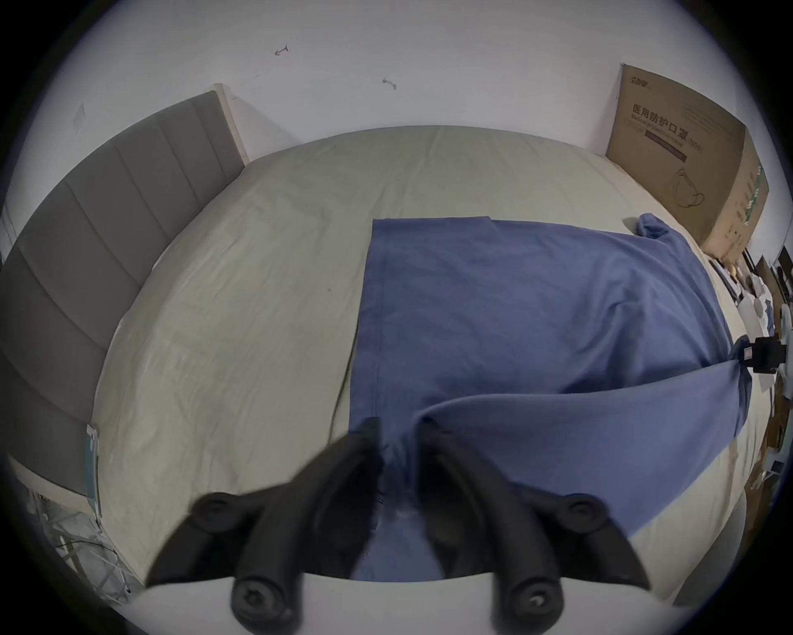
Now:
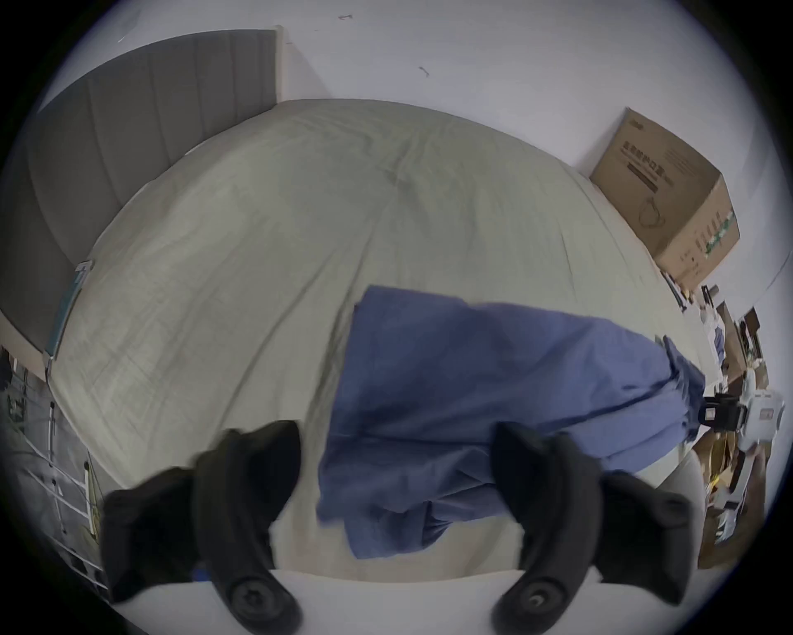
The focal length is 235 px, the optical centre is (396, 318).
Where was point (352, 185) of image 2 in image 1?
[289, 349]
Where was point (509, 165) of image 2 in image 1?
[523, 186]
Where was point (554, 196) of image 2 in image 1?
[591, 221]
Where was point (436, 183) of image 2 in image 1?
[417, 295]
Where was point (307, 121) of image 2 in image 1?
[259, 198]
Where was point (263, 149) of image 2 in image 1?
[205, 268]
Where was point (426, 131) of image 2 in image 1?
[403, 167]
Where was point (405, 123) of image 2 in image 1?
[376, 161]
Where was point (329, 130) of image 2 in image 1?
[278, 211]
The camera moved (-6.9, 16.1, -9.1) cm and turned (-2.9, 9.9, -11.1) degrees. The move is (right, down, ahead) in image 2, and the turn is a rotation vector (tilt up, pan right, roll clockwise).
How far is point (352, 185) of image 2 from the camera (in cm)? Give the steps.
In image 1: (289, 349)
Lens distortion: too large to triangulate
Estimated depth ≈ 25.8 cm
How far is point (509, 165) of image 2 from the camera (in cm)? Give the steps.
In image 1: (523, 186)
Lens distortion: too large to triangulate
Estimated depth ≈ 43.0 cm
